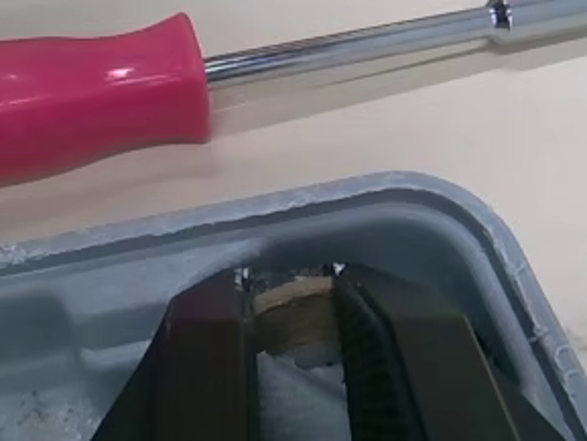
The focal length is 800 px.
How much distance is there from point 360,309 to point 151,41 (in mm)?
74

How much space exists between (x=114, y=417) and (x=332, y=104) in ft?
0.316

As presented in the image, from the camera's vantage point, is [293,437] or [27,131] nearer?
[293,437]

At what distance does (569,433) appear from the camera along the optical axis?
0.094 meters

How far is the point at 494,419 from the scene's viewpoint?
0.068 metres

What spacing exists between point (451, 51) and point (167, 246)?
0.086 meters

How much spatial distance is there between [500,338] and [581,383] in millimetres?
11

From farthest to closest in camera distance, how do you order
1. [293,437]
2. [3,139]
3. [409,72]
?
1. [409,72]
2. [3,139]
3. [293,437]

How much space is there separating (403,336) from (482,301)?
3.2 centimetres

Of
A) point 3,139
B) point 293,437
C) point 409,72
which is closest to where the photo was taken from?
point 293,437

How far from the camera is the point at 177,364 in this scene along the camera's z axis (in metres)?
0.073

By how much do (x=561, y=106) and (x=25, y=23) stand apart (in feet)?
0.371

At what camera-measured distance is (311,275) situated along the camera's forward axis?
0.339 ft

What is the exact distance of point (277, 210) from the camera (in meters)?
0.107

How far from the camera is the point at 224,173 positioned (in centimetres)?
14.6

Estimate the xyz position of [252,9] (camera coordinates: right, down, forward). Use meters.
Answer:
(-0.009, -0.046, 0.173)

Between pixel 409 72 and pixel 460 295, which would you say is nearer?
pixel 460 295

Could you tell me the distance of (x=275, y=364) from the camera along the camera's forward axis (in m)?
0.097

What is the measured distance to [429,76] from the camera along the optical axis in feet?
0.531

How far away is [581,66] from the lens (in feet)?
0.535

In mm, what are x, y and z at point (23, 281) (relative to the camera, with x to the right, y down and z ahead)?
(-36, 8, 103)

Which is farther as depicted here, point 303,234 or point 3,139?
point 3,139

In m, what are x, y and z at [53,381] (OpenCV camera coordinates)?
(-0.033, 0.022, 0.109)
